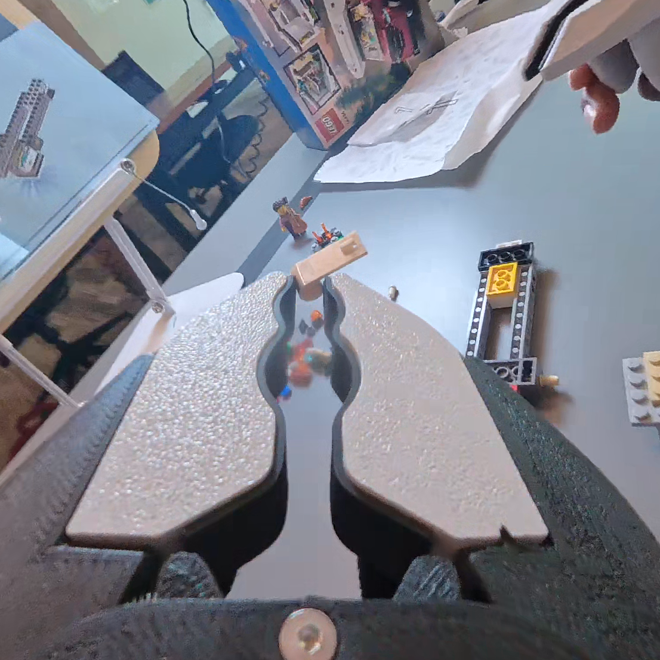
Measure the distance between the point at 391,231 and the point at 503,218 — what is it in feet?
0.326

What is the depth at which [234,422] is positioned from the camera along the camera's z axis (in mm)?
81

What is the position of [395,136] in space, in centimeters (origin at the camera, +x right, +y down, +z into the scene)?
(7.1, -21.1, 51.7)

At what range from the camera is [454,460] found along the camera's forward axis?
7.6 centimetres

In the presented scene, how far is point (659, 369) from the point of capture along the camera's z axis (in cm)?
20.1

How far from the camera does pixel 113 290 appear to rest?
3.136m

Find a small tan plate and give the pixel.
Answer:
[327, 263]

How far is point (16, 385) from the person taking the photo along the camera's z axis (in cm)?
301.2

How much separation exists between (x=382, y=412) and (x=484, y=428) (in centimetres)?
1.7

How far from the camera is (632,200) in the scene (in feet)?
0.970

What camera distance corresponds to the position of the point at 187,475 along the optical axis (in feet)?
0.236

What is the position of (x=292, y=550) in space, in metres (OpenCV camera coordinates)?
(-0.021, 0.118, 0.263)

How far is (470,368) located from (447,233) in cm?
29.6

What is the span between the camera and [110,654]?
0.161 feet

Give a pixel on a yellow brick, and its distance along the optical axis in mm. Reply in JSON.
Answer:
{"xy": [503, 280], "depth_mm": 289}
